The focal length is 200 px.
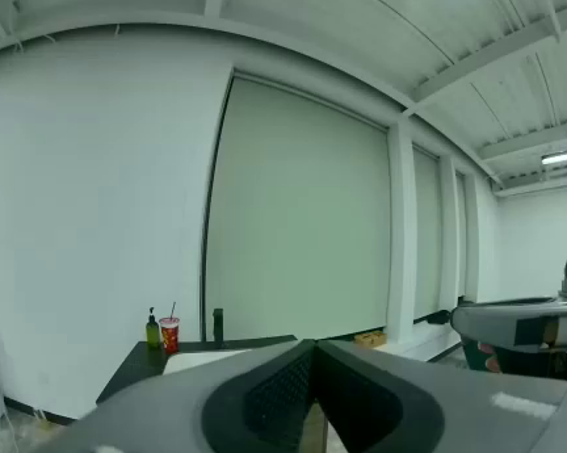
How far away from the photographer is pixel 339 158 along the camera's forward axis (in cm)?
151.6

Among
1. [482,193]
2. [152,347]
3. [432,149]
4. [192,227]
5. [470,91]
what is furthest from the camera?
[482,193]

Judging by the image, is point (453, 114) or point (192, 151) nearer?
point (192, 151)

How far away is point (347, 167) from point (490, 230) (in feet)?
9.450

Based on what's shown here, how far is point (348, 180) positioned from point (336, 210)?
28.6 centimetres

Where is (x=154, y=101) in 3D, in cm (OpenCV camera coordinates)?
(-74.3, -71.1, 95.8)

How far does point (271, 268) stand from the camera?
4.169 feet

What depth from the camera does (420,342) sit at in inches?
54.76

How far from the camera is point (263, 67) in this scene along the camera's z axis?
4.139 feet

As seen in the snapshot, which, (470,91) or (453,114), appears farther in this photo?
(453,114)

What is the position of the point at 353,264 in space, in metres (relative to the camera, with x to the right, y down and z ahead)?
(0.547, 0.296, 1.464)

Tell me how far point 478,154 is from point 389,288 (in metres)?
2.417

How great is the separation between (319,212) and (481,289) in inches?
108.35

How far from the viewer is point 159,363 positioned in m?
0.607

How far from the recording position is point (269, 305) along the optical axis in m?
1.245

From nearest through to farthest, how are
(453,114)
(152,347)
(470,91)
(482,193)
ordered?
1. (152,347)
2. (470,91)
3. (453,114)
4. (482,193)

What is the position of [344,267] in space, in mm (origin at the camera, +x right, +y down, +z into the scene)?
(463, 309, 1437)

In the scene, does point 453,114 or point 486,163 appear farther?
point 486,163

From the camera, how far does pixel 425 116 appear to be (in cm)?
159.6

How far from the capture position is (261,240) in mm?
1272

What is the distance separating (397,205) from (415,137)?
919 millimetres

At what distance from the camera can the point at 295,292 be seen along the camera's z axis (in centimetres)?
130.4

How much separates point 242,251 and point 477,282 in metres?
3.060
